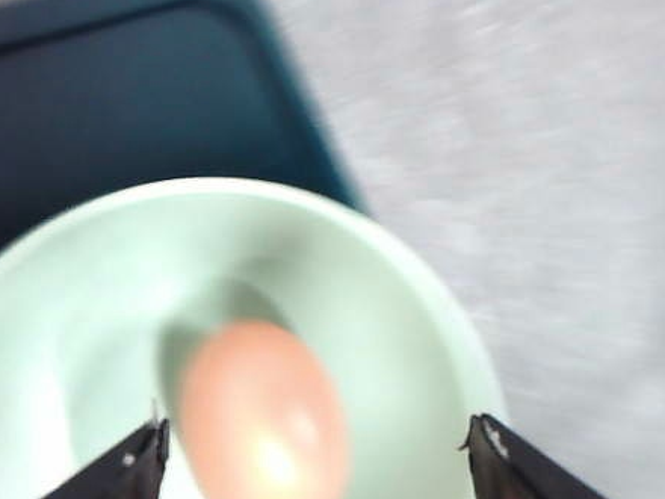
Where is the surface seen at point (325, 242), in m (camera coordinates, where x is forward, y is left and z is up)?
(0.180, 0.002, 0.002)

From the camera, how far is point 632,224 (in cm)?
29.3

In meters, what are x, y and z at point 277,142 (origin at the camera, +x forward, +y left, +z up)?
(0.236, 0.019, 0.036)

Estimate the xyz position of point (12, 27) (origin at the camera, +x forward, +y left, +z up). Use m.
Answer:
(0.207, 0.095, 0.066)

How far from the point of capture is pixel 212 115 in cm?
22.9

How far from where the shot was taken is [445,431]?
0.183 metres

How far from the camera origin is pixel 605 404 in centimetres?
26.8

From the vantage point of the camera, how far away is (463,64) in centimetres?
27.7

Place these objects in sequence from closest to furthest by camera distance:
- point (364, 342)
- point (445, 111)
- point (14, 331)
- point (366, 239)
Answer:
point (14, 331)
point (366, 239)
point (364, 342)
point (445, 111)

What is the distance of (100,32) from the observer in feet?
0.720

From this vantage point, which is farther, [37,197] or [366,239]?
[37,197]

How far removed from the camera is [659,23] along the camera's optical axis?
0.325 m

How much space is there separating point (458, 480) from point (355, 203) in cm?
10.0

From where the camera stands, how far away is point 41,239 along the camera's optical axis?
0.478 ft

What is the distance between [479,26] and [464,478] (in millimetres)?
186

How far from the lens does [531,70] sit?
0.290m

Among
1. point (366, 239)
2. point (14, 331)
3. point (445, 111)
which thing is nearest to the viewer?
point (14, 331)

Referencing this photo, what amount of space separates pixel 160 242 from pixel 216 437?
0.191 ft

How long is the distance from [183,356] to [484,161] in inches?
5.55

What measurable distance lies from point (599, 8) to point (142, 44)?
0.204 m

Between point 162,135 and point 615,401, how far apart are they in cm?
19.7

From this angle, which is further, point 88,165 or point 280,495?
point 88,165

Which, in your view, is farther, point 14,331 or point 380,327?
point 380,327
